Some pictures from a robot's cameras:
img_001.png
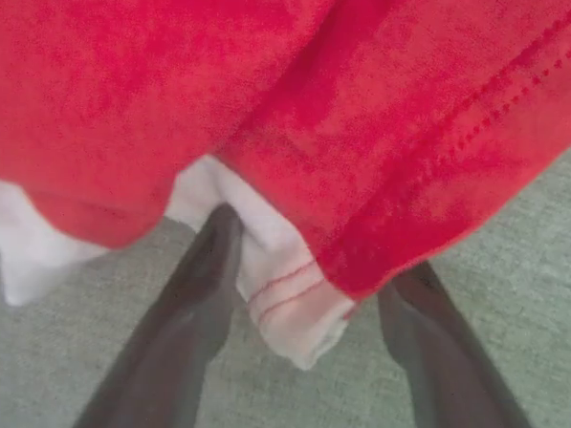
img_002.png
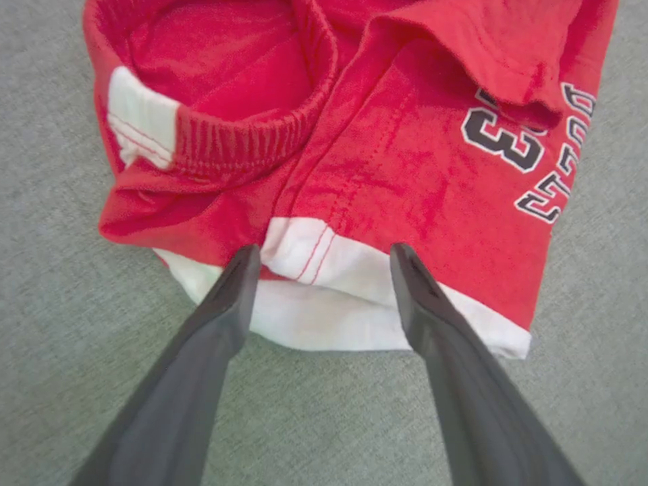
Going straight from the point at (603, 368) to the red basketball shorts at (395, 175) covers 5 inches.
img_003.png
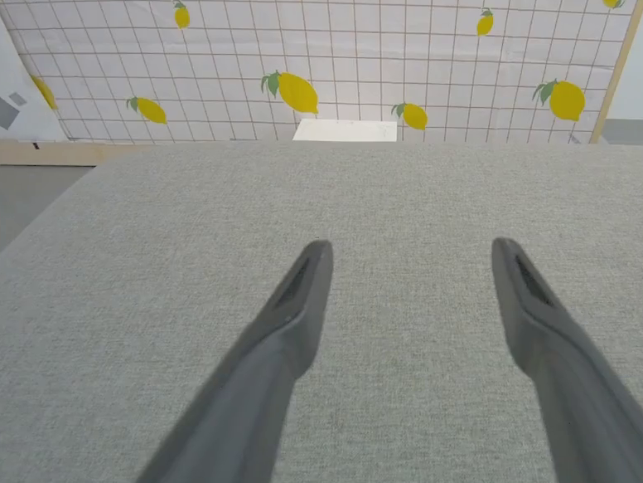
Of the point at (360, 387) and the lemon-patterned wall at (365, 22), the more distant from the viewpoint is the lemon-patterned wall at (365, 22).
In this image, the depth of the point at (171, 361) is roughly 9 inches.
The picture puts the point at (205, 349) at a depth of 9 inches.
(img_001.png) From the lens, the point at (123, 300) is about 4 inches away.
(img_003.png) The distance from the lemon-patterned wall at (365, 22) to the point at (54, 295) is 27 inches.
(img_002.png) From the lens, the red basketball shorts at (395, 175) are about 5 inches away.
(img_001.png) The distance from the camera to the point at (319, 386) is 4 inches.
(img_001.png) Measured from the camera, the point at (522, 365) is 4 inches away.
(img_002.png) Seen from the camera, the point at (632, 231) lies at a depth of 6 inches.
